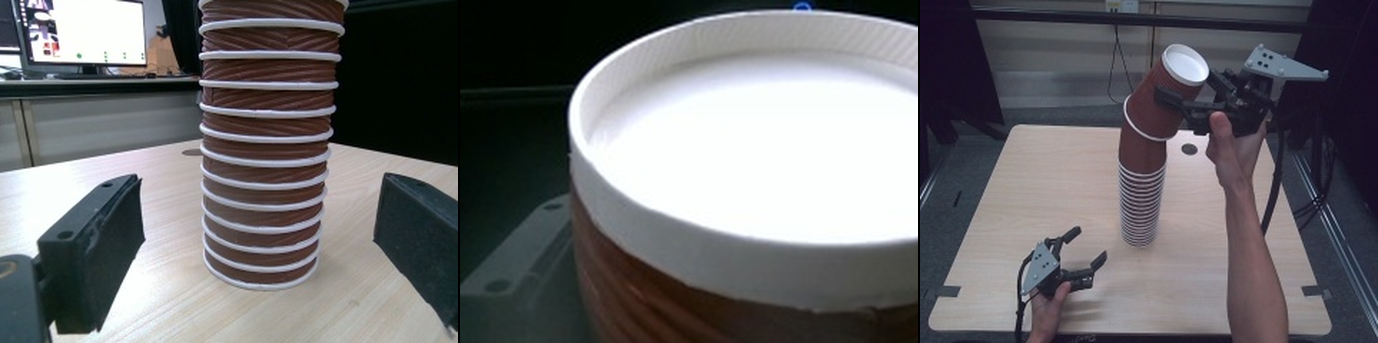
Along the camera's viewing axis, the surface at 553,103 is 1.25 m out.
The camera sees the surface at 604,15 at a depth of 1.27 m.
The range from the camera to the surface at 515,135 is 1.24 m.
